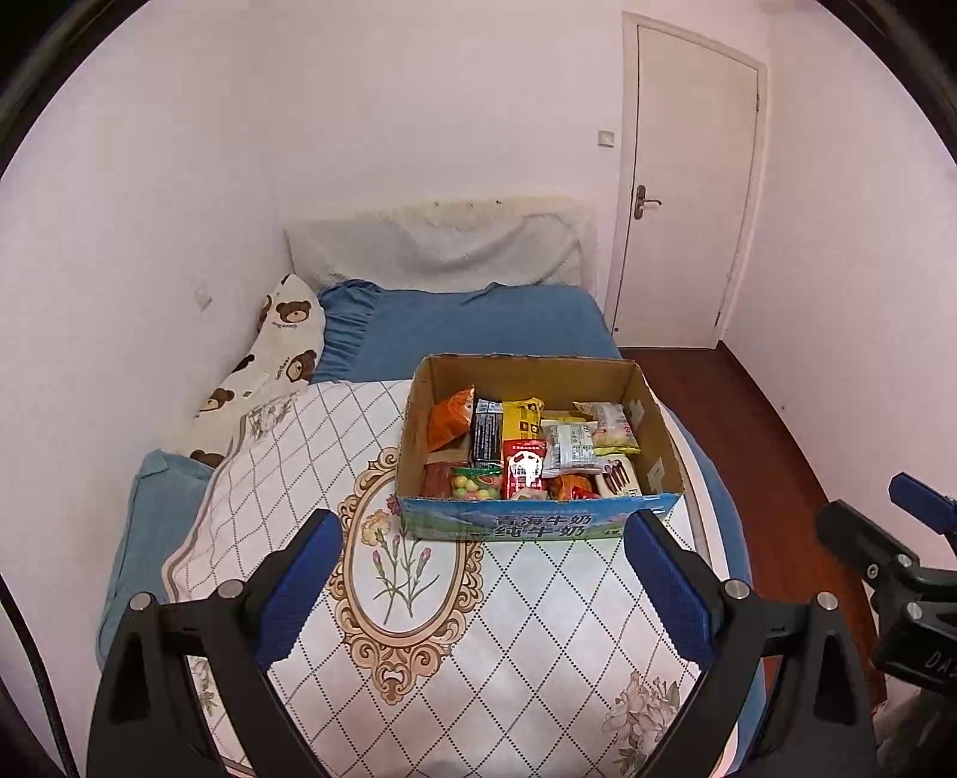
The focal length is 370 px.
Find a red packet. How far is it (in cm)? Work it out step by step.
Location: (523, 458)
Opposite edges: (524, 439), (524, 488)
Apparent size = 488 - 439 = 49 px
True size ≈ 6.5 cm
Distance from the camera = focal length * true size / apparent size = 370 * 6.5 / 49 = 49.1 cm
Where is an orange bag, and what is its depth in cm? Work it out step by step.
Location: (450, 419)
Opposite edges: (441, 402), (460, 435)
Apparent size = sqrt((460 - 441)^2 + (435 - 402)^2) = 38 px
True size ≈ 5.5 cm
Distance from the camera = focal length * true size / apparent size = 370 * 5.5 / 38 = 53.6 cm
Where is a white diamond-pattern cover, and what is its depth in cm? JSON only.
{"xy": [563, 644], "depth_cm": 34.1}
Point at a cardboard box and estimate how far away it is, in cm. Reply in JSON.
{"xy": [556, 379], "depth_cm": 54.7}
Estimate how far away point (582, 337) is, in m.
1.354
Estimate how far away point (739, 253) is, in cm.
161.5
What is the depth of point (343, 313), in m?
1.508
